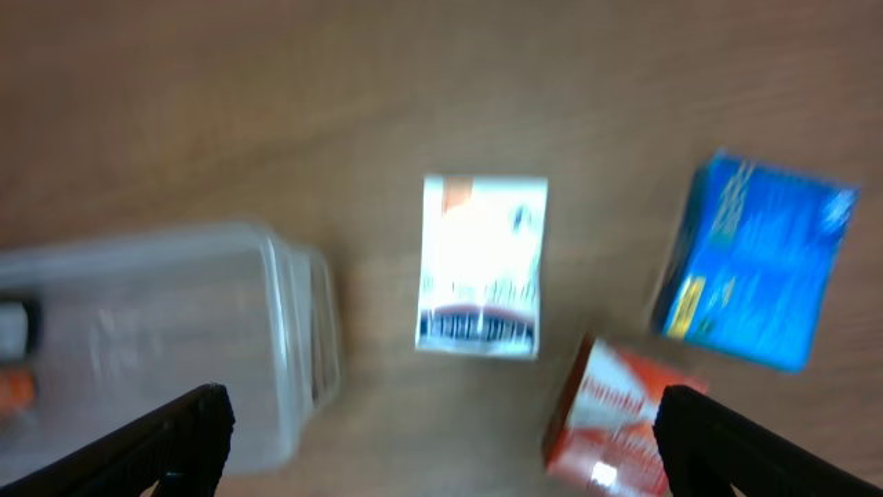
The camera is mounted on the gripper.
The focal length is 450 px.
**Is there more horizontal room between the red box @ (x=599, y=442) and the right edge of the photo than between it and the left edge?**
no

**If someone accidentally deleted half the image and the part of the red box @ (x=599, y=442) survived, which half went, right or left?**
left

